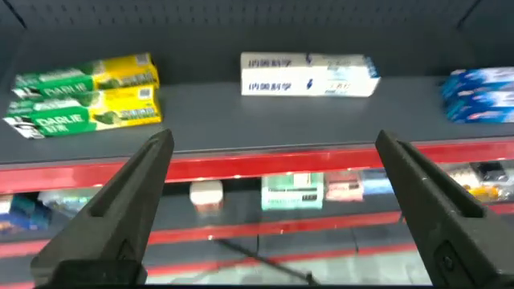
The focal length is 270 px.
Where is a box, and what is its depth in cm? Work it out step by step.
Location: (300, 75)
Edges: (241, 73), (378, 75)
Size in the image = √((378 - 241)² + (75 - 73)²) = 137 px
Real size ≈ 21.3 cm
Distance = focal length × real size / size in the image = 270 × 21.3 / 137 = 42.0 cm
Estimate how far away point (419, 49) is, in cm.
52.6
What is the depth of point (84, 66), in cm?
38.9
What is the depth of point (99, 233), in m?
0.08
